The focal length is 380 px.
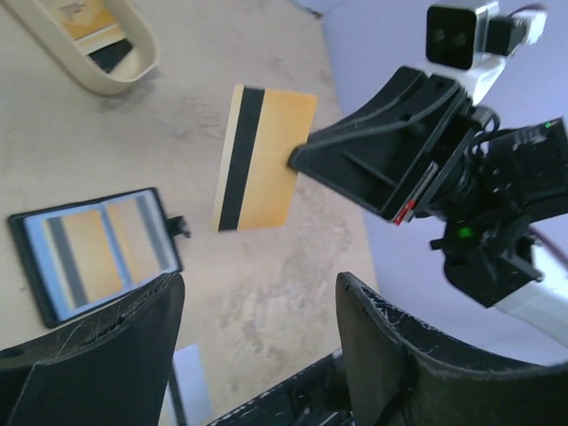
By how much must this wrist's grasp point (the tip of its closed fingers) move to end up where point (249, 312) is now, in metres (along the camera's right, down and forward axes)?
(-0.037, 0.109, 0.370)

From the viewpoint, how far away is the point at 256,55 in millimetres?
663

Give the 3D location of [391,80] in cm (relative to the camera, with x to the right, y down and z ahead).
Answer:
(7.6, -9.4, 27.1)

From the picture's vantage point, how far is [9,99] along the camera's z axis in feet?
1.120

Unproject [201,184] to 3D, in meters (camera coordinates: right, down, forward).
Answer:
(-0.108, -0.038, 0.500)

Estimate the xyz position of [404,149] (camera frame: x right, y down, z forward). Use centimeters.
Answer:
(7.9, -4.2, 25.3)

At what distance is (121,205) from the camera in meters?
0.396

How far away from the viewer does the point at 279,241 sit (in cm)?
59.8

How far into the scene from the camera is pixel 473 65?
0.858ft

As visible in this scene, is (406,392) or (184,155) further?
(184,155)

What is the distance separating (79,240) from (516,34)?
38.3 cm

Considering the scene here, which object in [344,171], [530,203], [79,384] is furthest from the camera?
[530,203]

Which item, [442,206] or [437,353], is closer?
[437,353]

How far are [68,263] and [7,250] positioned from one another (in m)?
0.048

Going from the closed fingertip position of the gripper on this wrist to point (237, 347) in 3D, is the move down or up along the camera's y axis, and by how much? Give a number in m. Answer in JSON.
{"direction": "down", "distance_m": 0.146}

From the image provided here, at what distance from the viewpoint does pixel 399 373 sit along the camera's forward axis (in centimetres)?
7.4

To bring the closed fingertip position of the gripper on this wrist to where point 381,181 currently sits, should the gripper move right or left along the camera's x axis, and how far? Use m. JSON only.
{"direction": "right", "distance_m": 0.074}

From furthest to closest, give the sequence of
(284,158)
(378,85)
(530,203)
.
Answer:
(378,85), (530,203), (284,158)

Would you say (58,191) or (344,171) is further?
(58,191)

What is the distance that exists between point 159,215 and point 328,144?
0.869 ft

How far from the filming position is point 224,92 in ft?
1.892

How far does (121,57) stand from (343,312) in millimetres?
422

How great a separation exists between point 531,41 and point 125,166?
1.254 feet

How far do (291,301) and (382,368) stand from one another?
0.515m

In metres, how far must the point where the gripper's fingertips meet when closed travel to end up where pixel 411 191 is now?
0.146

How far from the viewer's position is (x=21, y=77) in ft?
1.161

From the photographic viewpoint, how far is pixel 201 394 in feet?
1.406
